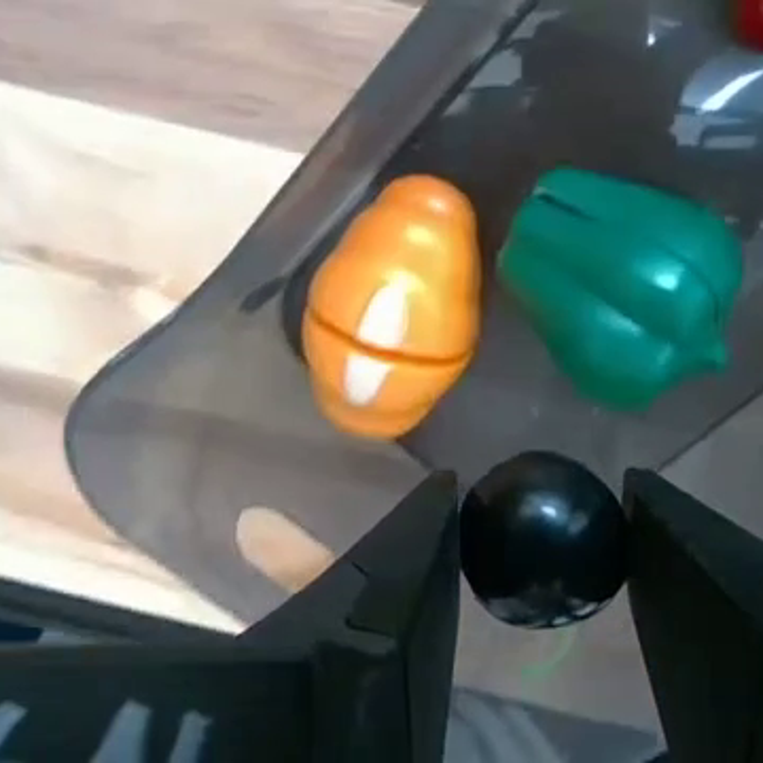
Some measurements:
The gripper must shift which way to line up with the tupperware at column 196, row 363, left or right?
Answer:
left
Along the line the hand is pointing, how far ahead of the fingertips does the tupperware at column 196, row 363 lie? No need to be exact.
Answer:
approx. 4 inches
